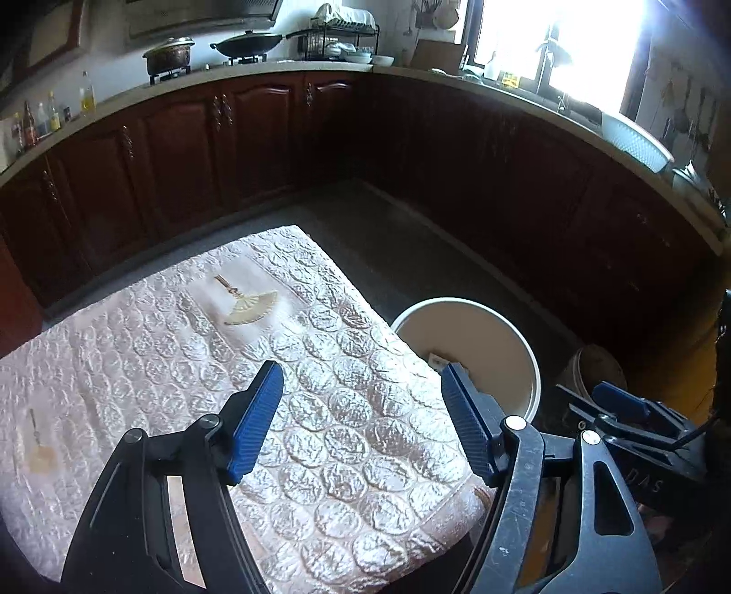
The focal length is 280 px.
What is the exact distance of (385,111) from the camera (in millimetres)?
1256

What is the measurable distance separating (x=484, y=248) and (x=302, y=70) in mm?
1205

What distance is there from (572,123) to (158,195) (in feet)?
5.37

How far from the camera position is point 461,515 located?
151 millimetres

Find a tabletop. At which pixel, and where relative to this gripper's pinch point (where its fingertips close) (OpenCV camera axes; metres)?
[136, 357], offset (-0.268, 0.034, 0.122)

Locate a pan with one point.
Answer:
(249, 44)

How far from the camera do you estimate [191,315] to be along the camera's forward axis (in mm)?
304

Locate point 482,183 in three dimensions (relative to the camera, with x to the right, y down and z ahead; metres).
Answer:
(0.519, -0.498, 1.065)

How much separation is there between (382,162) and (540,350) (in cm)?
126.4

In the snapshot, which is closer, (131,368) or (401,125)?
(131,368)

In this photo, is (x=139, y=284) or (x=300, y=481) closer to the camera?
(x=300, y=481)

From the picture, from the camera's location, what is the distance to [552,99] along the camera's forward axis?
0.97 m

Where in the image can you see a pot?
(168, 55)

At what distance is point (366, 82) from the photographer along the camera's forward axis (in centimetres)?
120.6

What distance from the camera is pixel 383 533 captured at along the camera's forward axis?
143 millimetres

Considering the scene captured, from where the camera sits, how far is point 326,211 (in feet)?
4.89

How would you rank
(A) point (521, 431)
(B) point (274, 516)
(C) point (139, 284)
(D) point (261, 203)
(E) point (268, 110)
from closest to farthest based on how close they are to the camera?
(A) point (521, 431), (B) point (274, 516), (C) point (139, 284), (E) point (268, 110), (D) point (261, 203)

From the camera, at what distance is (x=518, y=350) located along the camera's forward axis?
44.2 centimetres

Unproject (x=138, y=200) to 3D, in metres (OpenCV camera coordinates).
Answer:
(-0.963, -0.427, 0.880)

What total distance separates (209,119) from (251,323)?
1097 millimetres
